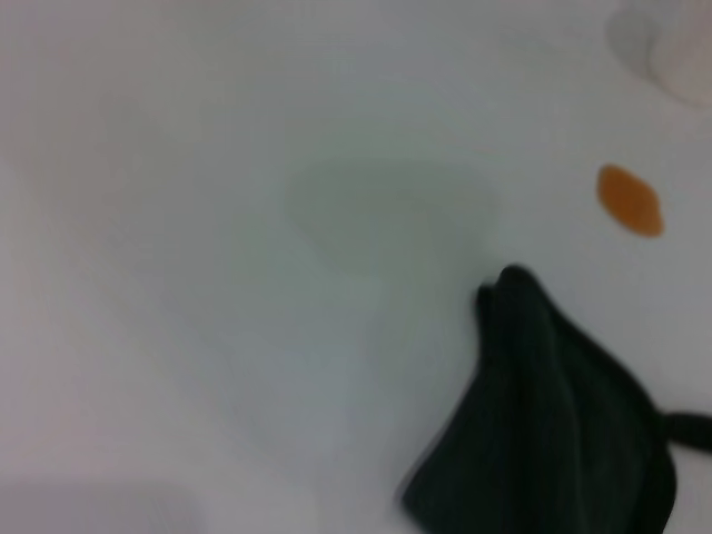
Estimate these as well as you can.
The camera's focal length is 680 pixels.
Of the two, point x=405, y=433 and point x=257, y=39, the one nearest the camera is point x=405, y=433.
The real-world distance between point x=683, y=275 and point x=117, y=65 is approximately 29.4 cm.
Of the two, point x=577, y=473 and point x=600, y=283, the farther is point x=600, y=283.
From where the picture was taken, point x=679, y=43 is about 40.1 cm away.
